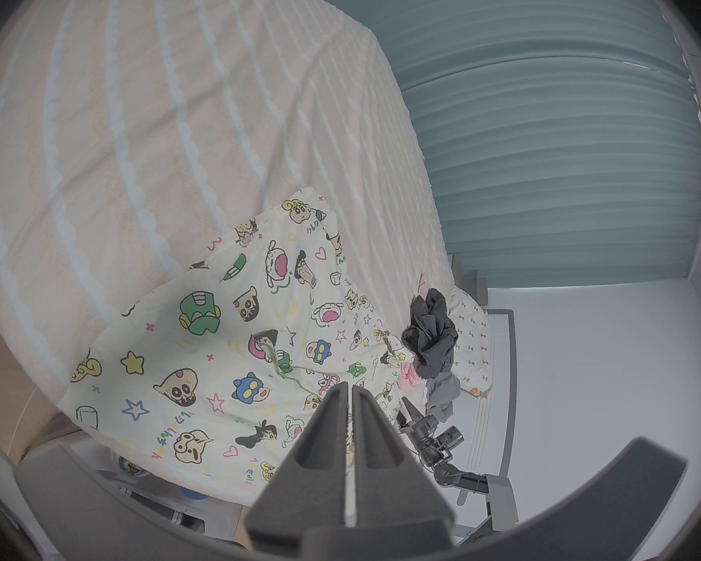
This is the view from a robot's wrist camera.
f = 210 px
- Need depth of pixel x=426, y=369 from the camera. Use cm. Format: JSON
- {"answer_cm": 62.1}
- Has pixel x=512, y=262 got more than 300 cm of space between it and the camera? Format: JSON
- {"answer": false}
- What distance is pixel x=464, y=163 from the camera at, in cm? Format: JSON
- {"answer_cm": 117.4}
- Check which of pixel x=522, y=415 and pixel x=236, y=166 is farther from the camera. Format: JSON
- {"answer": "pixel x=522, y=415"}
